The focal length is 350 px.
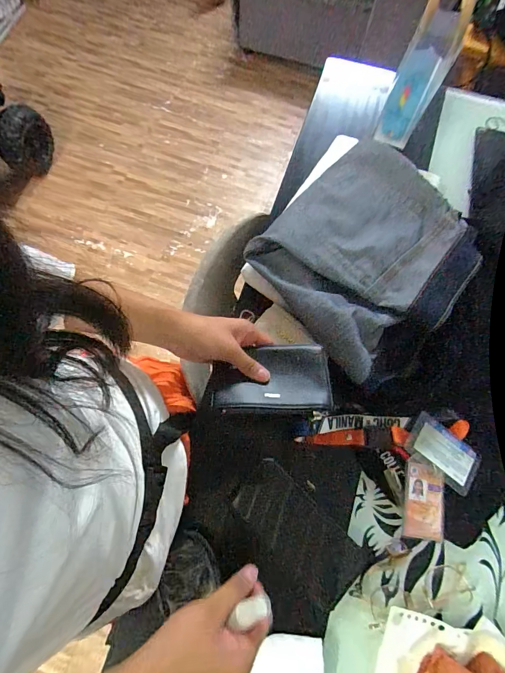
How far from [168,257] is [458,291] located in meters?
1.14

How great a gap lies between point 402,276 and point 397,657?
442 mm

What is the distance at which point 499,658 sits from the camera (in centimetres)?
39.1

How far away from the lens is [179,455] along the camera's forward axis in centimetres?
36.8

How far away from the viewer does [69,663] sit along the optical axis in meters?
0.34

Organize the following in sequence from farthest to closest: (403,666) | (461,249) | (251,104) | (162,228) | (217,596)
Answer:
(251,104)
(162,228)
(461,249)
(403,666)
(217,596)

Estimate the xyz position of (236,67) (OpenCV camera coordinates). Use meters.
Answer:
(-0.075, -1.295, 1.704)

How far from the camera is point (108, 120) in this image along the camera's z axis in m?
1.60

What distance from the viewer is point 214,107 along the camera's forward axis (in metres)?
1.63

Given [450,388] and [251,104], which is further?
[251,104]

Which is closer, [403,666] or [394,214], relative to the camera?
[403,666]

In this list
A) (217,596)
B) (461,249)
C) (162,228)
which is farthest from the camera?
(162,228)

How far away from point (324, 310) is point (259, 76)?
5.651 feet

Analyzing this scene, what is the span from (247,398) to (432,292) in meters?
0.28

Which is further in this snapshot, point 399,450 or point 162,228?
point 162,228

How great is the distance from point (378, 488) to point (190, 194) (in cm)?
136.7

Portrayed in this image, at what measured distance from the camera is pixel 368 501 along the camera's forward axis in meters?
0.46

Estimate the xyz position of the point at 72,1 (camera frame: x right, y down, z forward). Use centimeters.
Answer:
(-94.4, -175.4, 185.2)

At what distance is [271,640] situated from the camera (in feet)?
1.33

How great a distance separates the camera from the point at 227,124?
159.5 cm

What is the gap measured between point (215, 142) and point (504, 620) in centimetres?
170.7

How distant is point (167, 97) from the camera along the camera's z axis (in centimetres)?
165.0

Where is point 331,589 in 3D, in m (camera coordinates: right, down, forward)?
(0.094, 0.299, 0.418)
